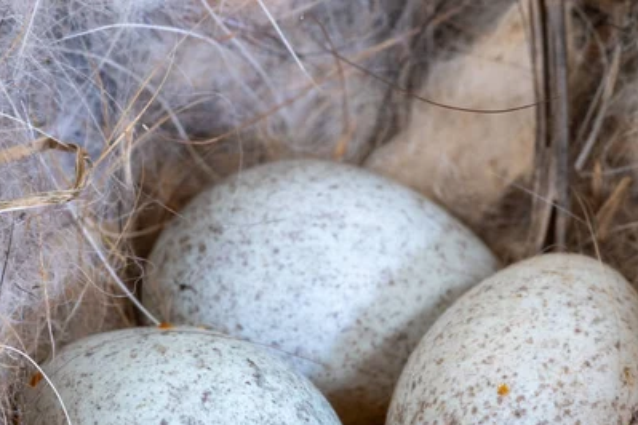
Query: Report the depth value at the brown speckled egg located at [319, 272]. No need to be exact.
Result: 10 cm
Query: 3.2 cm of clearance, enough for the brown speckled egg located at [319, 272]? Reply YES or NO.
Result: YES
